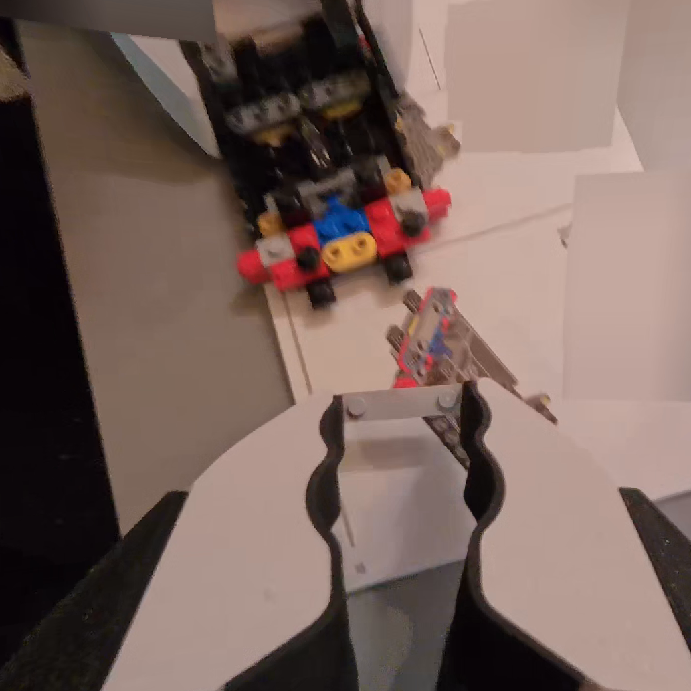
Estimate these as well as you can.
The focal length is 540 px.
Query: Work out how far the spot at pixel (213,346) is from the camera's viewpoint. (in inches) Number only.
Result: 7.2
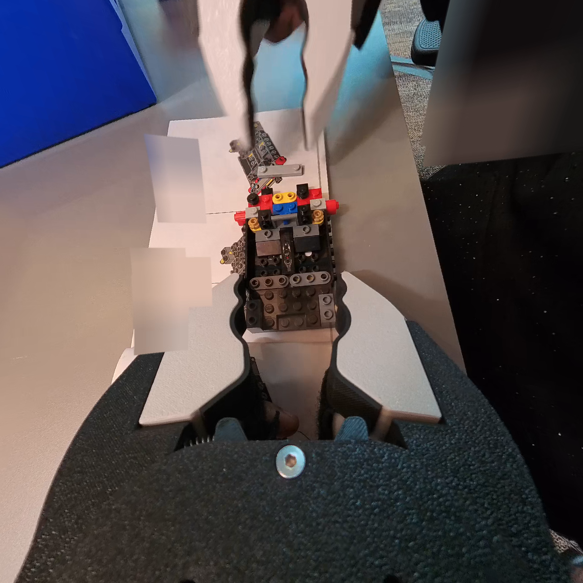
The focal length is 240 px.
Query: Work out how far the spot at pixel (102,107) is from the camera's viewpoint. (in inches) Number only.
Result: 8.2
